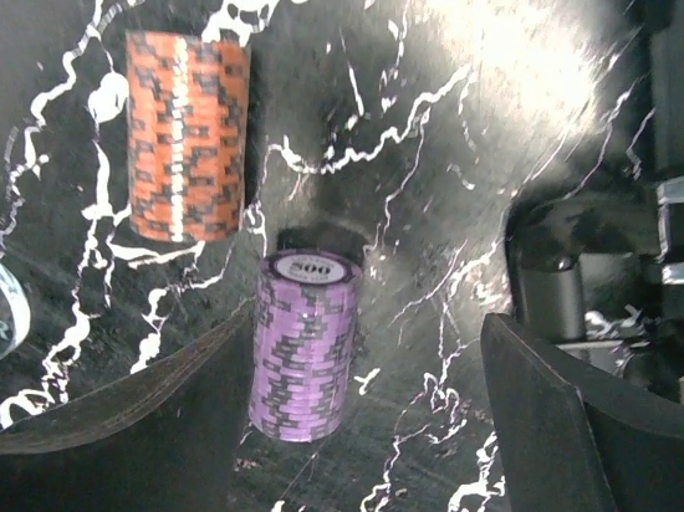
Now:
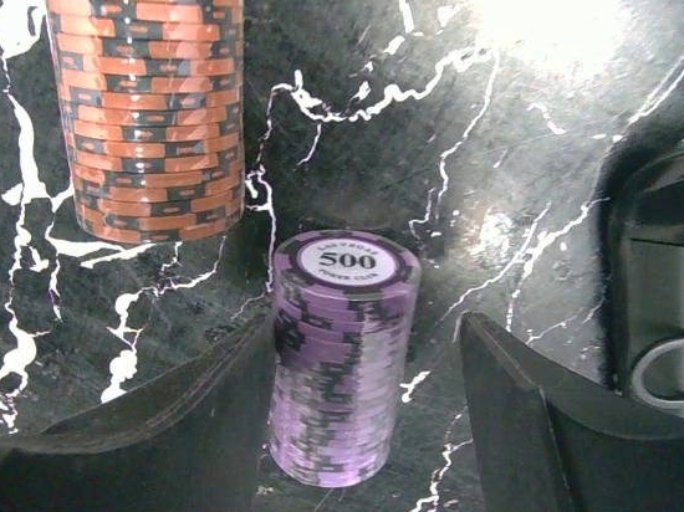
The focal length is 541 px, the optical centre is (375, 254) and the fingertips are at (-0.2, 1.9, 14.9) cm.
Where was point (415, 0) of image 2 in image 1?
[365, 94]
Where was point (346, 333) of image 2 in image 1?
[300, 315]
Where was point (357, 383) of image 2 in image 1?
[309, 354]
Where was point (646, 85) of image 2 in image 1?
[532, 156]
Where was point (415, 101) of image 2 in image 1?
[366, 161]
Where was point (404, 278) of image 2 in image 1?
[347, 282]
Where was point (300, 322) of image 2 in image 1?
[270, 305]
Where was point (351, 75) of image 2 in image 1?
[322, 141]
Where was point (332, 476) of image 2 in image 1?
[289, 431]
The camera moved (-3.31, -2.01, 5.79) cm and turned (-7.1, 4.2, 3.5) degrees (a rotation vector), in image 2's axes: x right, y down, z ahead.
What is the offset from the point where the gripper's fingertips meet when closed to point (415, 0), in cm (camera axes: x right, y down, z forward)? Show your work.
In image 1: (365, 94)
Lens distortion: small
Corrected for the turn = (365, 94) rotated by (7.1, -4.2, -3.5) degrees = (311, 19)
Shift in x = 311 − 415 = -104 px
Pixels from centre = 311 − 375 = -64 px
Depth = (focal length × move right − pixels from centre × move ahead) ÷ shift = (541 × (-3.31) − (-64) × 5.79) ÷ (-104) = (-1790.71 − (-370.56)) ÷ (-104) = -1420.15 ÷ (-104) = 13.7 cm
Right of the camera = (x − centre x) × depth ÷ focal length = (415 − 375) × 13.7 ÷ 541 = 1.0 cm
Down from the camera = (y − centre y) × depth ÷ focal length = (0 − 254) × 13.7 ÷ 541 = -6.4 cm
Offset = (right, down, depth) − fingertips = (1.0, -6.4, 13.7) − (-0.2, 1.9, 14.9) = (1.2, -8.3, -1.2) cm
Is that point where the fingertips would close? no
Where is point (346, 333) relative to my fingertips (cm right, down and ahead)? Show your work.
In image 1: (300, 315)
Lens distortion: small
Corrected for the turn = (300, 315) rotated by (7.1, -4.2, -3.5) degrees = (262, 254)
Shift in x = 262 − 346 = -84 px
Pixels from centre = 262 − 375 = -113 px
Depth = (focal length × move right − pixels from centre × move ahead) ÷ shift = (541 × (-3.31) − (-113) × 5.79) ÷ (-84) = (-1790.71 − (-654.27)) ÷ (-84) = -1136.44 ÷ (-84) = 13.5 cm
Right of the camera = (x − centre x) × depth ÷ focal length = (346 − 375) × 13.5 ÷ 541 = -0.7 cm
Down from the camera = (y − centre y) × depth ÷ focal length = (333 − 254) × 13.5 ÷ 541 = 2.0 cm
Offset = (right, down, depth) − fingertips = (-0.7, 2.0, 13.5) − (-0.2, 1.9, 14.9) = (-0.5, 0.1, -1.4) cm
Is that point where the fingertips would close? yes
